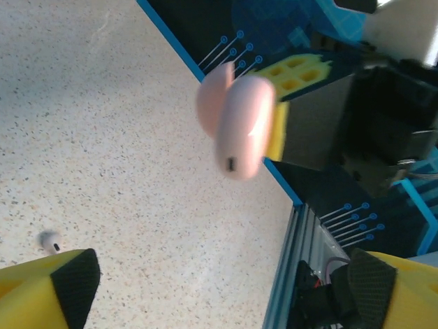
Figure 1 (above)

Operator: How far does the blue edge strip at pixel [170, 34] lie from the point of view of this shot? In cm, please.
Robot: 69.8
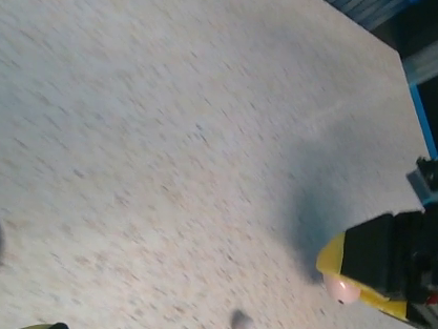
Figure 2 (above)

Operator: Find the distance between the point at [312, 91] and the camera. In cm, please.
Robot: 47.5
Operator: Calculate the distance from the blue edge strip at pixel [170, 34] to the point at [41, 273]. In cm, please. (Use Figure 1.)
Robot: 72.7
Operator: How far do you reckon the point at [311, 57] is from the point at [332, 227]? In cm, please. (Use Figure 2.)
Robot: 21.9
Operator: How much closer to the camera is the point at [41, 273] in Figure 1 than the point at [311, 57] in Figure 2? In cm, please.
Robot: 42.9
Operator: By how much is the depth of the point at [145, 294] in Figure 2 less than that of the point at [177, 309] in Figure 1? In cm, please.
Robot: 7.3
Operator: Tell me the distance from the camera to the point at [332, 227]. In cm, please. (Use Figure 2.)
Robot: 40.4
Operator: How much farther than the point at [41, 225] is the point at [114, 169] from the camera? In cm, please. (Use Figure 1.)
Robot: 9.3
